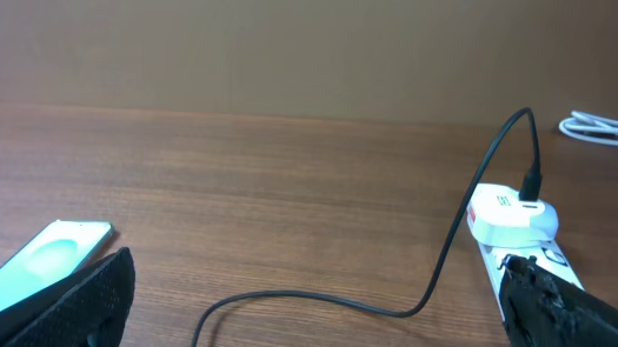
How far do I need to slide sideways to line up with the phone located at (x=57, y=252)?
left: 24.0 cm

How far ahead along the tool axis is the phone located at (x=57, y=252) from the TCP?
19.5 cm

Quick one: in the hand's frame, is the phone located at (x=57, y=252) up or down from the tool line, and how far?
down: 17.0 cm

